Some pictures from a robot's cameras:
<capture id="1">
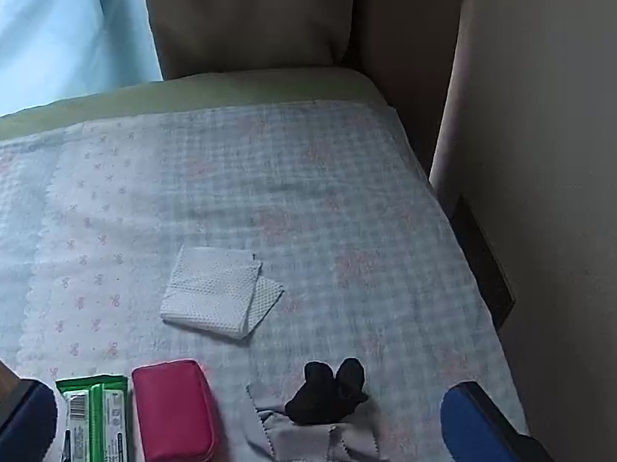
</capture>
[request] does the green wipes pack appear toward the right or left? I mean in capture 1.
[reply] left
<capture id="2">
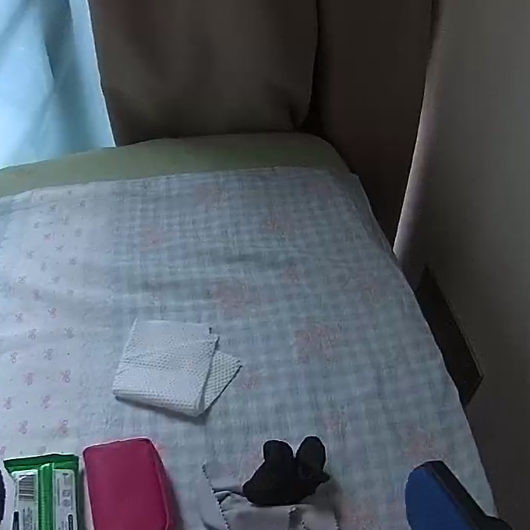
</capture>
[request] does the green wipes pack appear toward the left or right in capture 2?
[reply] left
